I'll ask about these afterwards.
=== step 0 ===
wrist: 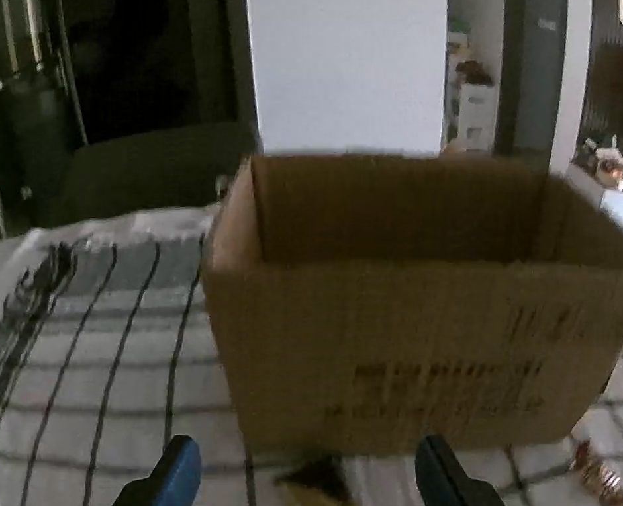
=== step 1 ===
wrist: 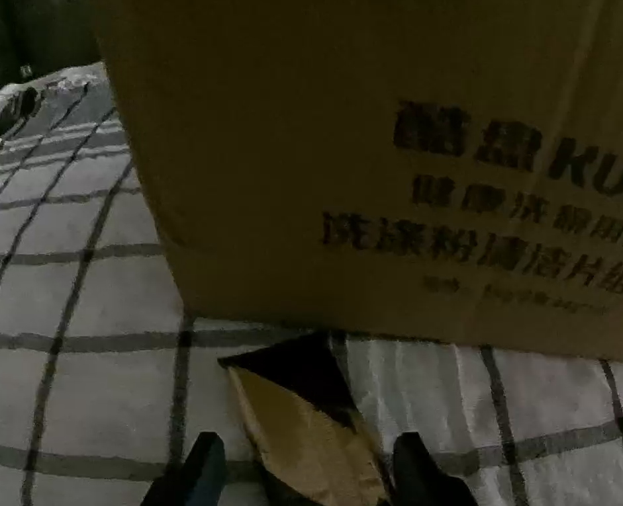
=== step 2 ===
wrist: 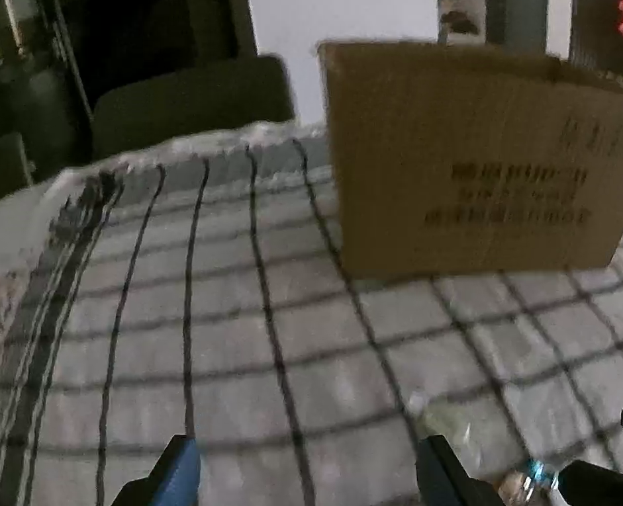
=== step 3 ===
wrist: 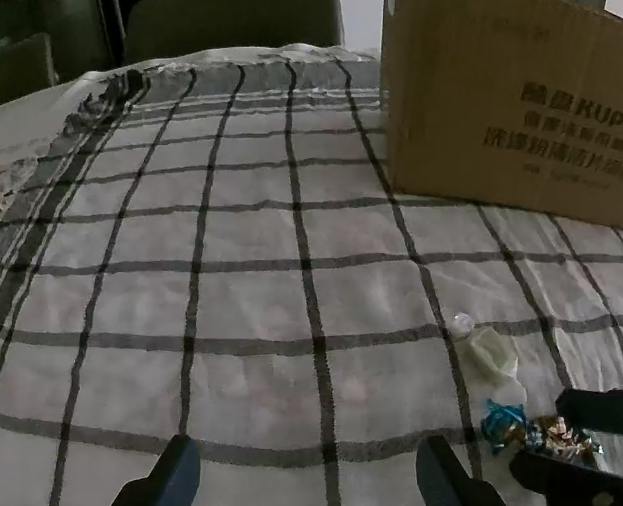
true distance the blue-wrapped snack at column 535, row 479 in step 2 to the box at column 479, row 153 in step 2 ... 18.1 centimetres
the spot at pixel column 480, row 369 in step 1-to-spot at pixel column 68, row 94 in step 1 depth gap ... 23.1 centimetres
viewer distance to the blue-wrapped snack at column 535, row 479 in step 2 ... 14.7 centimetres
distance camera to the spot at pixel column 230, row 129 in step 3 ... 34.2 centimetres
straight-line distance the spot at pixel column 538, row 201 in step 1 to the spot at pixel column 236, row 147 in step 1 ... 7.4 centimetres
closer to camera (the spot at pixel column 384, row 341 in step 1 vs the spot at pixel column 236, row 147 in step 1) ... the spot at pixel column 236, row 147 in step 1
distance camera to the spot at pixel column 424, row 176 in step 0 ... 28.4 centimetres
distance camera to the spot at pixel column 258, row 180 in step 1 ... 10.0 centimetres
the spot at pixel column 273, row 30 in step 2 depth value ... 117.6 centimetres
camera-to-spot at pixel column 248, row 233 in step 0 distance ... 26.4 centimetres
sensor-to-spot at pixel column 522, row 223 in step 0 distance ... 29.4 centimetres
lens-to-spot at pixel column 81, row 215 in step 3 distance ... 26.2 centimetres
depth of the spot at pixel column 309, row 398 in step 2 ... 21.7 centimetres
